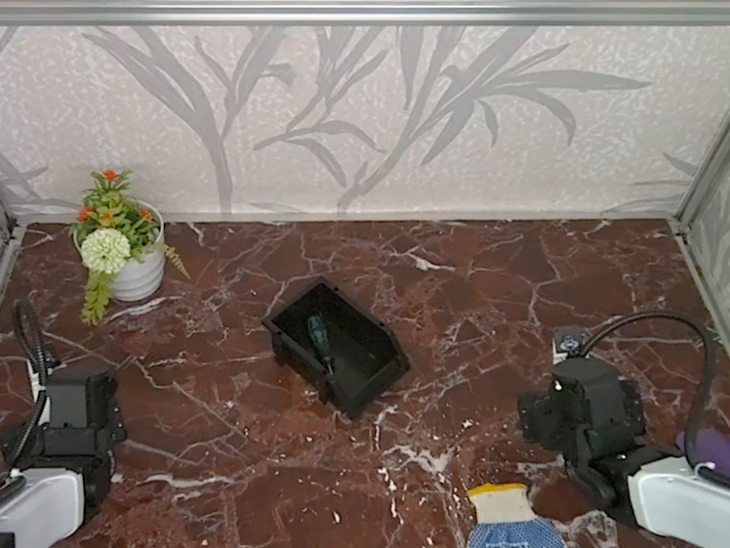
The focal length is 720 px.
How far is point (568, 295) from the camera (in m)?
1.143
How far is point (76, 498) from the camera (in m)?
0.645
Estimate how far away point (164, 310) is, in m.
1.116
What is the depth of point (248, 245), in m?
1.204
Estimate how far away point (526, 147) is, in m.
1.179
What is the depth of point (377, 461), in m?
0.954
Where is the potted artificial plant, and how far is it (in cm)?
(117, 236), 99.0 cm
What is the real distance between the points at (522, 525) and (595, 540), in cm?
9.0
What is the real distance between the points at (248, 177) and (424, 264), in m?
0.329
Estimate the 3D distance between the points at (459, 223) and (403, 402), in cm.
37.0
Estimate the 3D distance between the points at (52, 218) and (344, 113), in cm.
54.8
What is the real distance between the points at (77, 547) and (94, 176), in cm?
50.1
